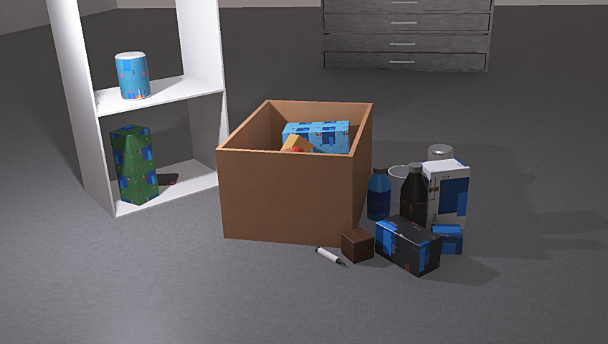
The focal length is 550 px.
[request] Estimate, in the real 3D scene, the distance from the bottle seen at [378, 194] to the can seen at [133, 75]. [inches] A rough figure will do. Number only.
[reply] 26
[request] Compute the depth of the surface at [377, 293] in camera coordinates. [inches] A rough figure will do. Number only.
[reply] 42
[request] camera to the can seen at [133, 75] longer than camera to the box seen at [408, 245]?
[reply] Yes.
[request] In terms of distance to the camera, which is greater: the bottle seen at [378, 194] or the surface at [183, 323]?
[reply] bottle seen at [378, 194]
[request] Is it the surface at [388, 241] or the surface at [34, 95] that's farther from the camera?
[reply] surface at [34, 95]
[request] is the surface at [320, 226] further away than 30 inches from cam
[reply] Yes.
